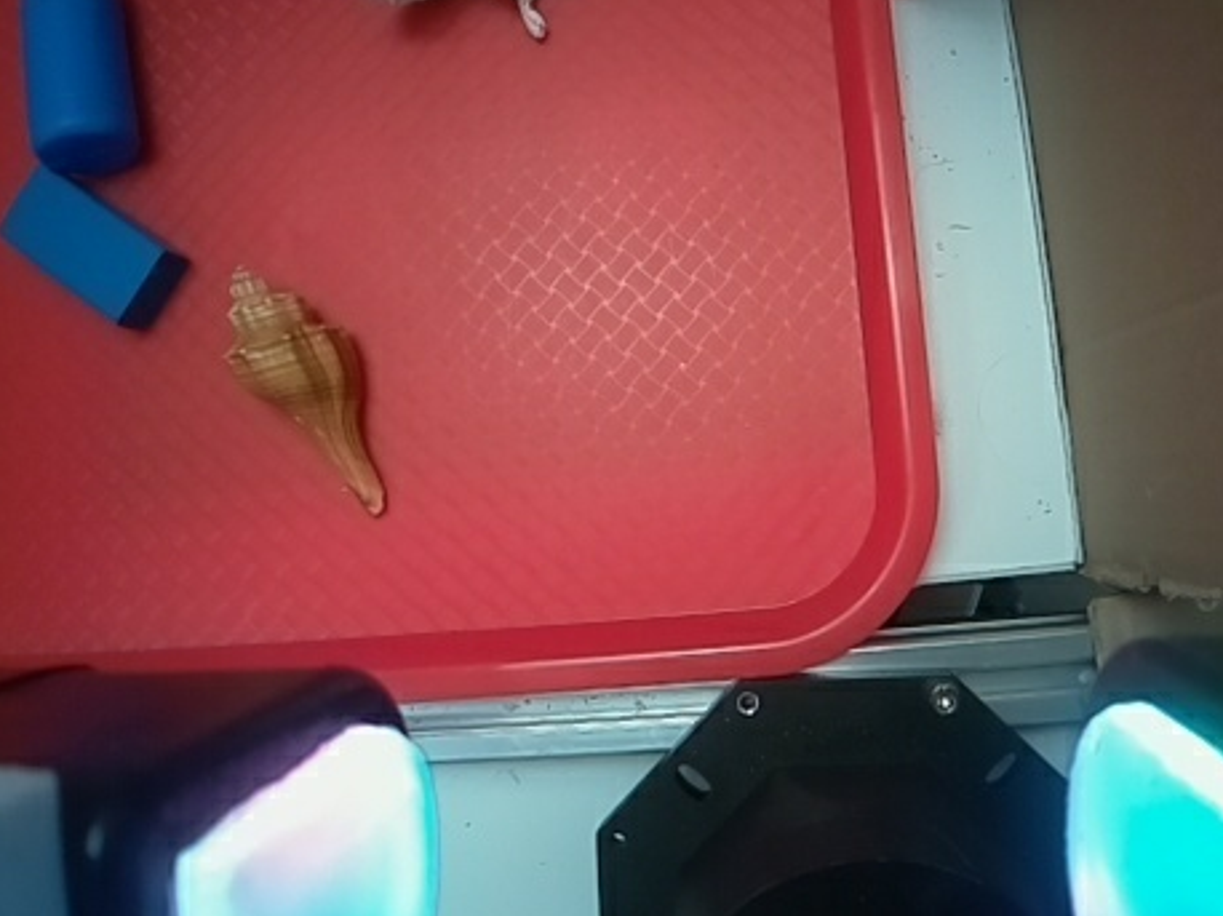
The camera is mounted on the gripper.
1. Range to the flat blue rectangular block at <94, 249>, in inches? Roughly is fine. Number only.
11
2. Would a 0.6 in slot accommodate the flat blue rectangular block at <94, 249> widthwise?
no
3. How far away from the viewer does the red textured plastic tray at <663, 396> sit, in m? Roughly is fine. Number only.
0.29
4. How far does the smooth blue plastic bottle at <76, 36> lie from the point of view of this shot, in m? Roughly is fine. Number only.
0.29
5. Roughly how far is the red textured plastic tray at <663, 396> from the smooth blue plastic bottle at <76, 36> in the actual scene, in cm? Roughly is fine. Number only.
24
